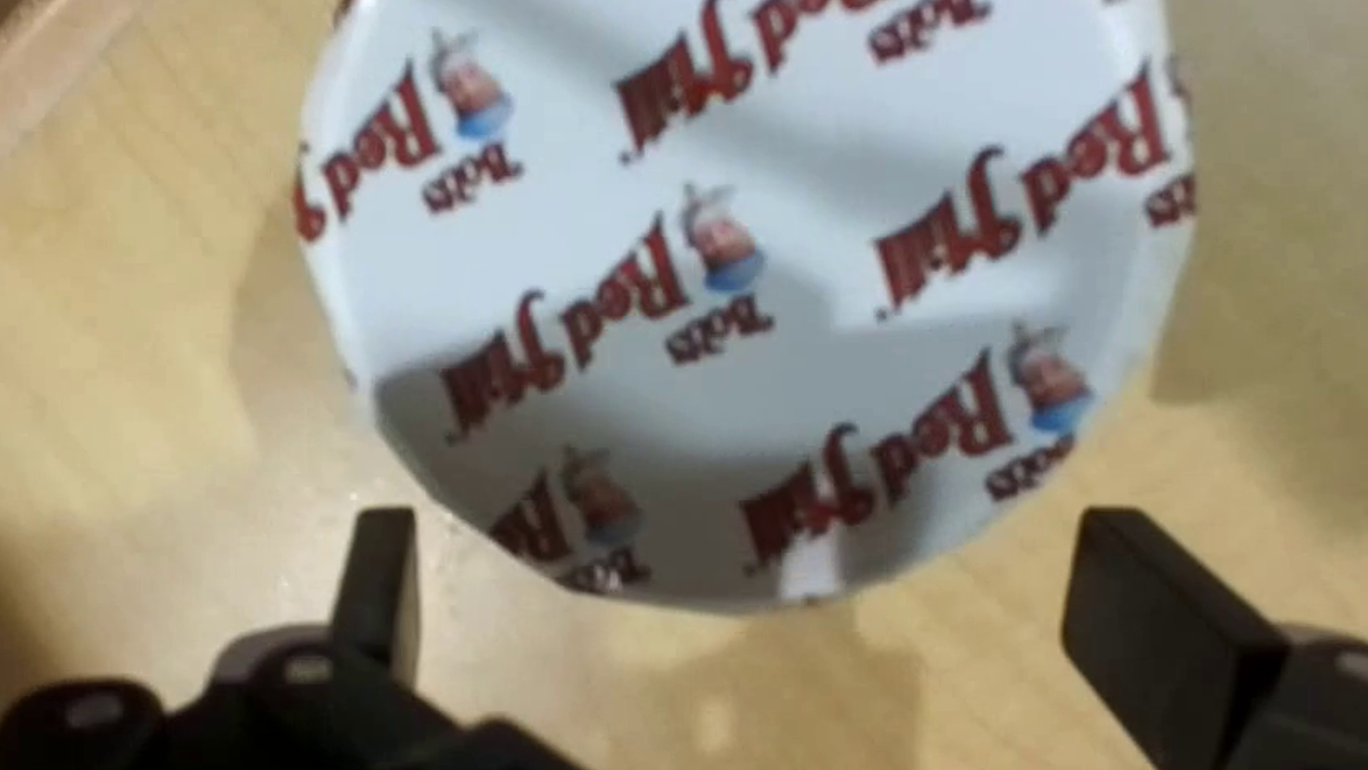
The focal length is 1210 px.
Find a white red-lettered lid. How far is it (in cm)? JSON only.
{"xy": [748, 190], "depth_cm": 13.2}
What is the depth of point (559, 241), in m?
0.14
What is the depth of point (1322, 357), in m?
0.20
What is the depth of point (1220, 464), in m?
0.21
